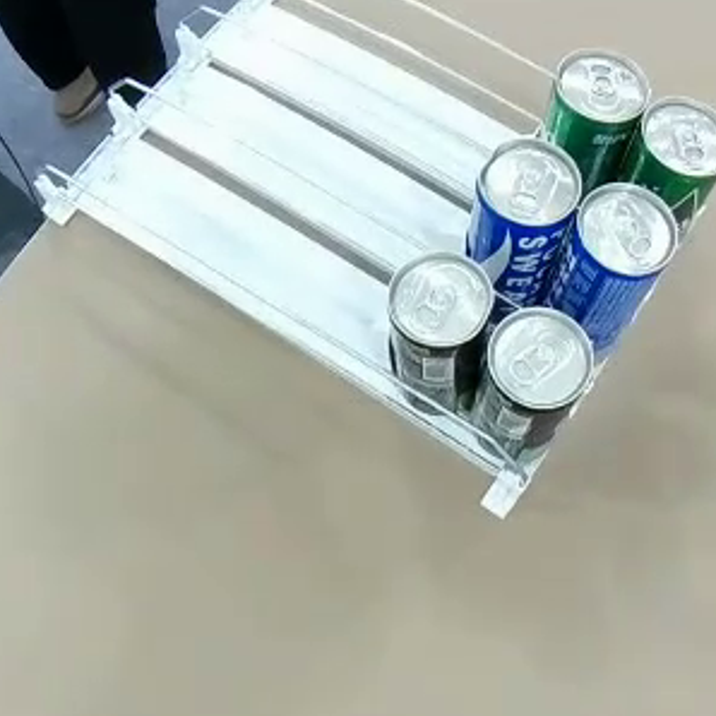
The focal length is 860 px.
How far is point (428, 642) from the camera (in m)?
0.507
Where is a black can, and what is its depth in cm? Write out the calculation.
Position in the image: (443, 291)
Edges: (392, 332), (484, 332)
Span in pixels = 484 - 392 = 92 px
Actual span ≈ 4.4 cm
Distance from the camera = focal length * actual span / span in pixels = 860 * 4.4 / 92 = 41.1 cm
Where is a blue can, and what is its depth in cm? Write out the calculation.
Position in the image: (527, 183)
Edges: (474, 212), (560, 242)
Span in pixels = sqrt((560 - 474)^2 + (242 - 212)^2) = 91 px
Actual span ≈ 4.7 cm
Distance from the camera = focal length * actual span / span in pixels = 860 * 4.7 / 91 = 44.4 cm
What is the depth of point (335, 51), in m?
0.581
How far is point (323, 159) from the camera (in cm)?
56.4
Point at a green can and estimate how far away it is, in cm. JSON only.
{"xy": [597, 104], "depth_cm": 42.0}
